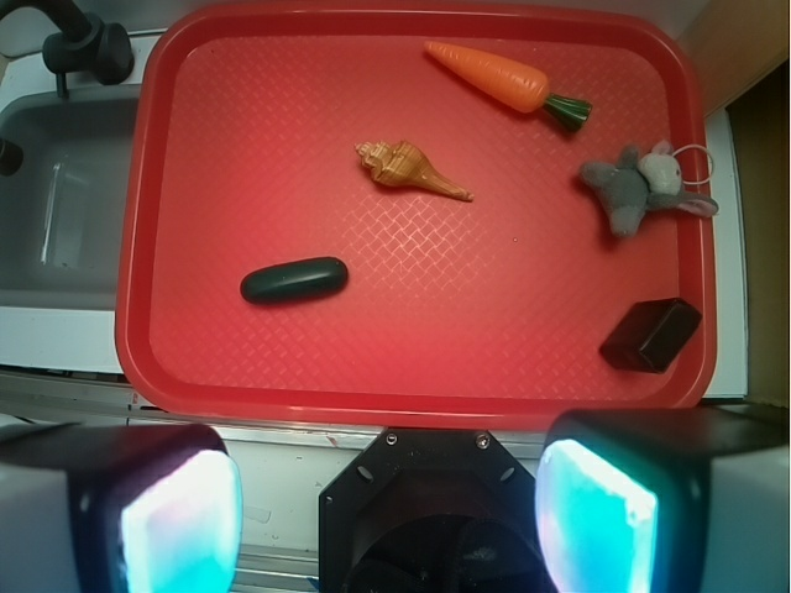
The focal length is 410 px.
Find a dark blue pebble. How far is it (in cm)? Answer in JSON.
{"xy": [296, 282], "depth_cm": 26.9}
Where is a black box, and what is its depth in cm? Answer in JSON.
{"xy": [653, 334], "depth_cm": 23.4}
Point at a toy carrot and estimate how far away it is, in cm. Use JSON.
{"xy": [494, 74], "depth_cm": 27.9}
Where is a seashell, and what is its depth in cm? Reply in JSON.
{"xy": [408, 168], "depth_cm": 26.9}
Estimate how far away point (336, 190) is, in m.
0.29
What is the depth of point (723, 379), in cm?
28.1
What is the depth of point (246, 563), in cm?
27.0
